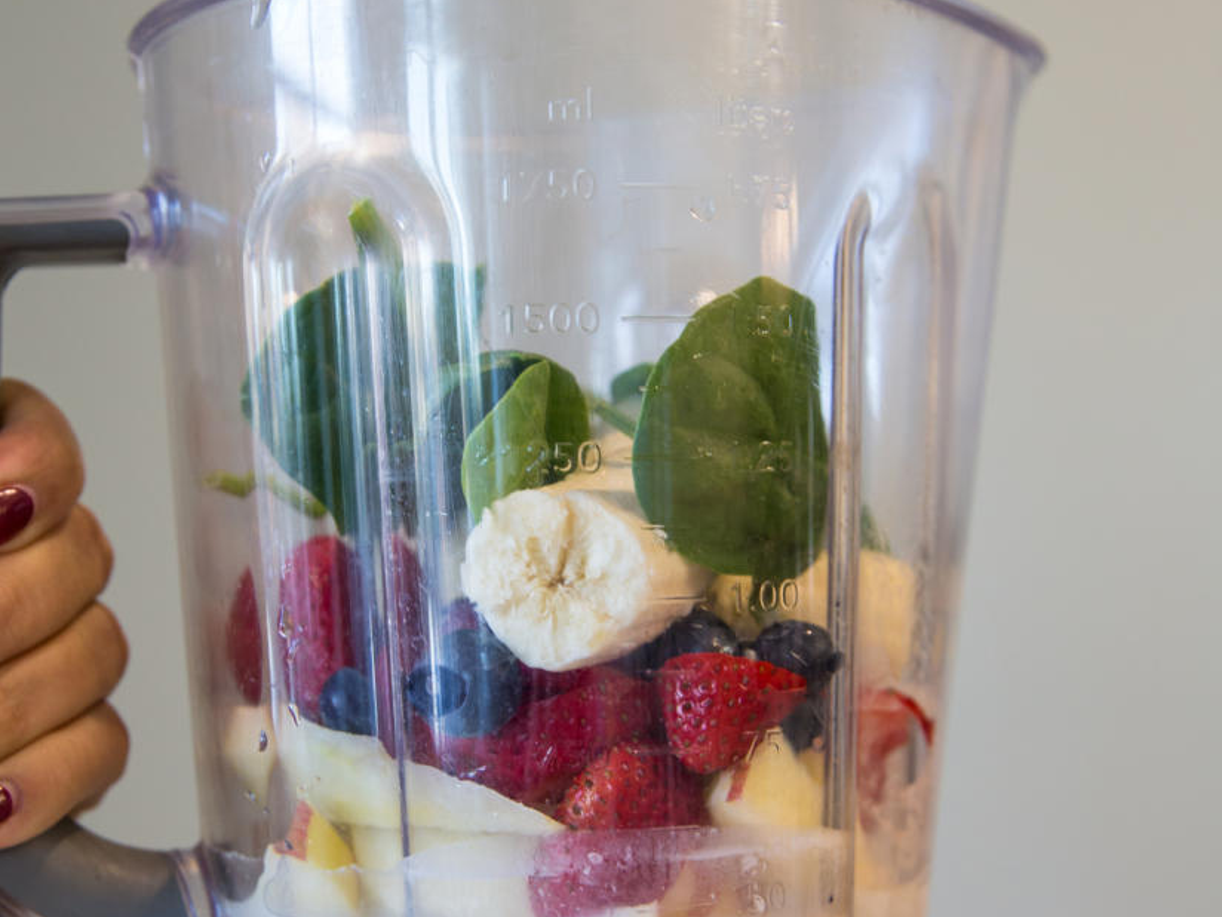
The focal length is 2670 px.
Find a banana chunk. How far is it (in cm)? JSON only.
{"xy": [576, 570], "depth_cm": 39.2}
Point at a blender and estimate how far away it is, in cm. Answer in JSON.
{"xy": [540, 711], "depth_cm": 39.4}
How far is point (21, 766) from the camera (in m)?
0.46
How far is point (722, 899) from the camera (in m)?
0.40
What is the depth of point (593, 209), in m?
0.40
